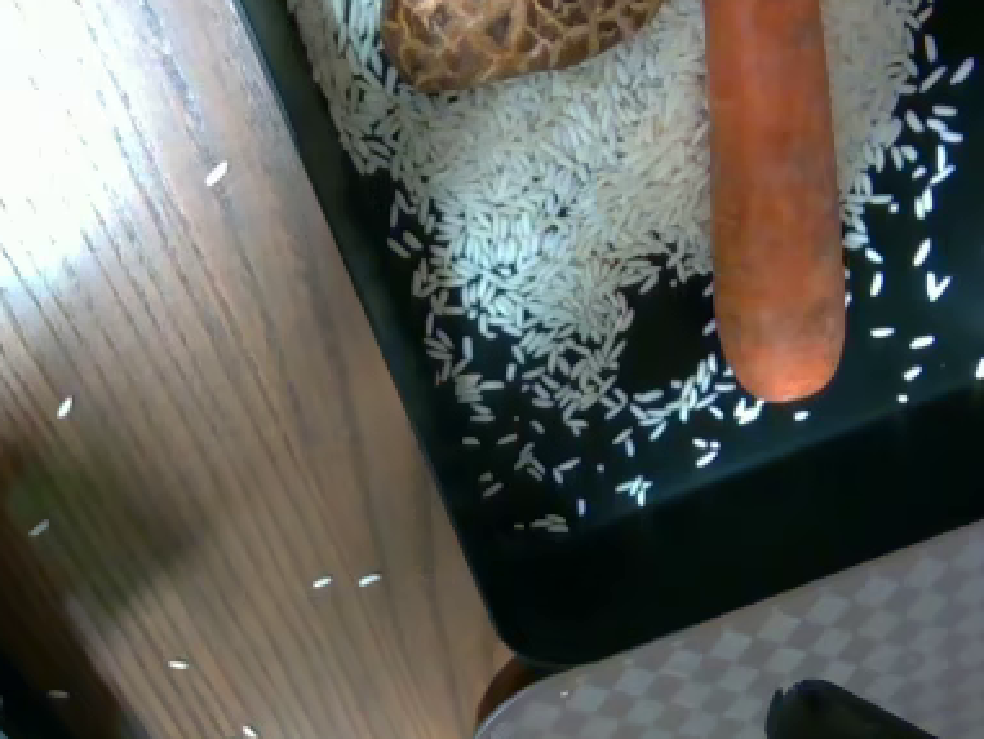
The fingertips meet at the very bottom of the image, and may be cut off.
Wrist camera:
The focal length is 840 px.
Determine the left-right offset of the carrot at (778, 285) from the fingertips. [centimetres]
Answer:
right by 9.2 centimetres
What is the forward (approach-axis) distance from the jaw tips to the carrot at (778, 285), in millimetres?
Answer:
115 millimetres
